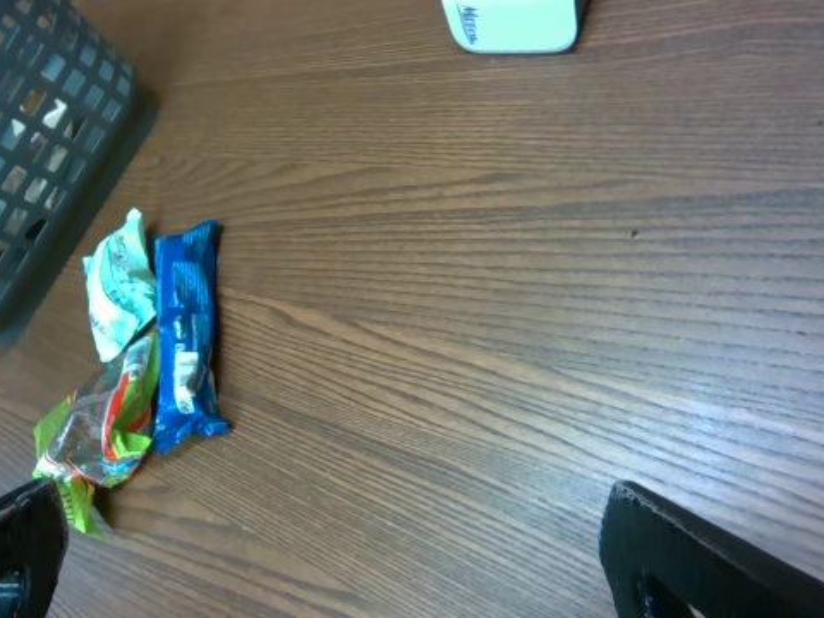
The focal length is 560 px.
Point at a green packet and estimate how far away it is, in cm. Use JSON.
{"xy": [91, 436], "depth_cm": 41.7}
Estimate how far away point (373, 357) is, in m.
0.38
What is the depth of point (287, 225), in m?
0.46
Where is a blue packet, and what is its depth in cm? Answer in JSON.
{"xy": [187, 418], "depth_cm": 40.8}
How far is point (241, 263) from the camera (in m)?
0.47
